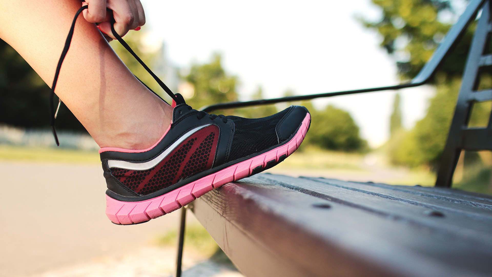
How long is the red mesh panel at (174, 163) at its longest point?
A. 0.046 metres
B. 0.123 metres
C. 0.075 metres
B. 0.123 metres
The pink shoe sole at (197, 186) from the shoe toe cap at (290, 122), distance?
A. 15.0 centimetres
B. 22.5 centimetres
A. 15.0 centimetres
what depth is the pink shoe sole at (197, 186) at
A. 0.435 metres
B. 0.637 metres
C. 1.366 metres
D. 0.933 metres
A. 0.435 metres
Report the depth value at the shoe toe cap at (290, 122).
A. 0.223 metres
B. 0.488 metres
B. 0.488 metres
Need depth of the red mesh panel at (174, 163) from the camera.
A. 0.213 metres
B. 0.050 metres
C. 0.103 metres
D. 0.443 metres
D. 0.443 metres
